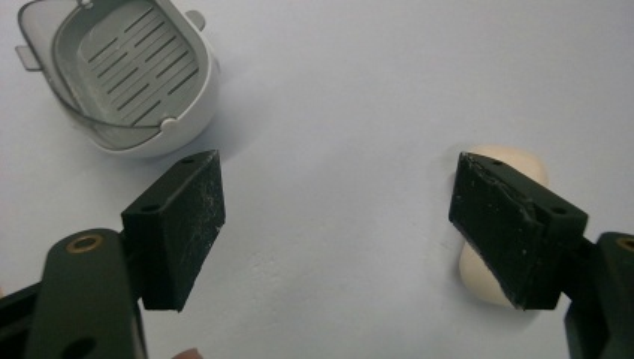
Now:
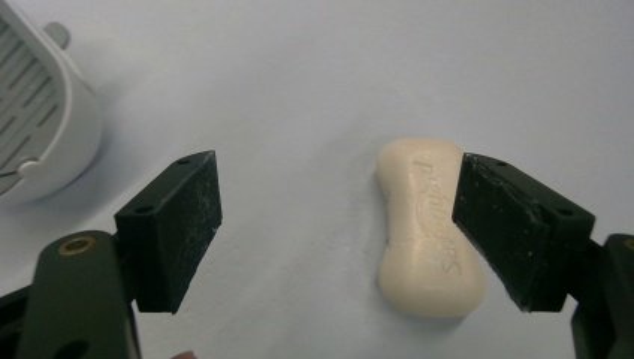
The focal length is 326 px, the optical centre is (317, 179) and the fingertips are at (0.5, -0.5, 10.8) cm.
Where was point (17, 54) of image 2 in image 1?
[157, 32]
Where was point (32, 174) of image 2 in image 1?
[169, 129]
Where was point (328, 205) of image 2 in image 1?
[408, 198]
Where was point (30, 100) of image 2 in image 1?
[164, 72]
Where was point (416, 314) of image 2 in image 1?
[492, 302]
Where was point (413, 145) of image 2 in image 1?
[493, 151]
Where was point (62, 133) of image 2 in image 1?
[198, 98]
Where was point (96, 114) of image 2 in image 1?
[218, 89]
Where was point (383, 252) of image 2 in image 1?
[462, 244]
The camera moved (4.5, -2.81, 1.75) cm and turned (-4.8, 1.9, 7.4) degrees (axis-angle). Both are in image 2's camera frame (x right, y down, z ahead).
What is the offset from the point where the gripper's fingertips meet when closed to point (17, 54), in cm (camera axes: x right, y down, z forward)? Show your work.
Same point in image 1: (157, 32)
Lens distortion: small
With the camera's turn undone = (157, 32) rotated by (4.8, -1.9, -7.4) degrees = (116, 19)
Parallax in x = 116 - 17 = 99 px
Pixels from centre = 116 - 317 = -201 px
Depth = (focal length * move right - pixels from centre * move ahead) / parallax = (326 * 4.5 - (-201) * 1.75) / 99 = (1467 - (-351.75)) / 99 = 1818.75 / 99 = 18.4 cm
Right of the camera ≈ -17.1 cm
Down from the camera ≈ -7.1 cm
Offset = (right, down, depth) - fingertips = (-17.1, -7.1, 18.4) - (0.5, -0.5, 10.8) = (-17.6, -6.6, 7.6) cm
If I closed now, would that point be between the fingertips? no
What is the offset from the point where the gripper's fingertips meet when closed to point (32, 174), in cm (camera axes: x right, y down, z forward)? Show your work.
Same point in image 1: (169, 129)
Lens distortion: small
With the camera's turn undone = (169, 129) rotated by (4.8, -1.9, -7.4) degrees = (146, 121)
Parallax in x = 146 - 32 = 114 px
Pixels from centre = 146 - 317 = -171 px
Depth = (focal length * move right - pixels from centre * move ahead) / parallax = (326 * 4.5 - (-171) * 1.75) / 114 = (1467 - (-299.25)) / 114 = 1766.25 / 114 = 15.5 cm
Right of the camera ≈ -13.7 cm
Down from the camera ≈ -0.3 cm
Offset = (right, down, depth) - fingertips = (-13.7, -0.3, 15.5) - (0.5, -0.5, 10.8) = (-14.2, 0.2, 4.7) cm
If I closed now, would that point be between the fingertips? no
